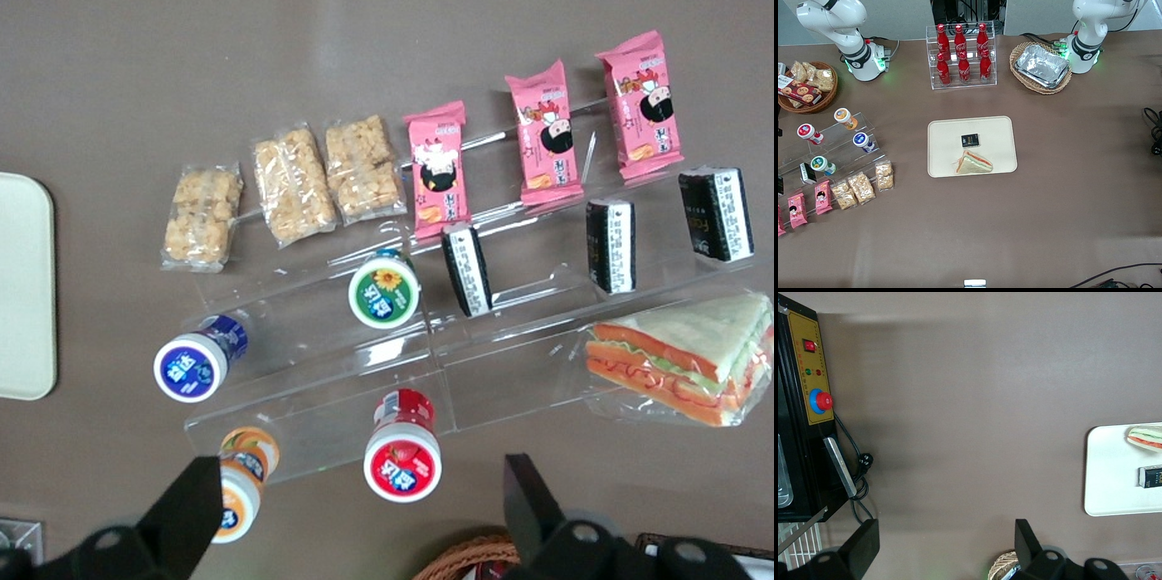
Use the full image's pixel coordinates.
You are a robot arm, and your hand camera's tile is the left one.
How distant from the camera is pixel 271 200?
1.646 feet

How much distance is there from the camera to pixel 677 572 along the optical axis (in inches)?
3.28

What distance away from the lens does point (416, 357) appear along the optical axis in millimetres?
560

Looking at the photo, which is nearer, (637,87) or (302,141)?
(637,87)

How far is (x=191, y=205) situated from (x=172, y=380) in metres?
0.19

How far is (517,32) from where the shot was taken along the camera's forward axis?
1.599 ft

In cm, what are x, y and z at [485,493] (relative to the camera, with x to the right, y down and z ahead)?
(12.3, 25.2, 59.3)

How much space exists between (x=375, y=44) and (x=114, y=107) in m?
0.29

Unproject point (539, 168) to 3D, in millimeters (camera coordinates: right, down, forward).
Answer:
(142, -113, 450)

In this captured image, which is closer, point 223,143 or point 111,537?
point 111,537

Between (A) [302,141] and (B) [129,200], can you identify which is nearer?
(A) [302,141]

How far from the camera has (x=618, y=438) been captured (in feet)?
1.87

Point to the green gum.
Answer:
[384, 293]

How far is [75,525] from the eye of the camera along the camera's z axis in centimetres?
63.1

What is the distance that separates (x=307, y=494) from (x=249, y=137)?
1.415 ft

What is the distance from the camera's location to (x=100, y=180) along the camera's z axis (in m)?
0.54

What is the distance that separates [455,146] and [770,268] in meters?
0.38

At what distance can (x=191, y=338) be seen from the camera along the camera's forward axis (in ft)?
1.30

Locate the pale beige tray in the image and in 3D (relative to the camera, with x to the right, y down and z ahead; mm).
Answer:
(14, 293), at (-433, 4, 568)
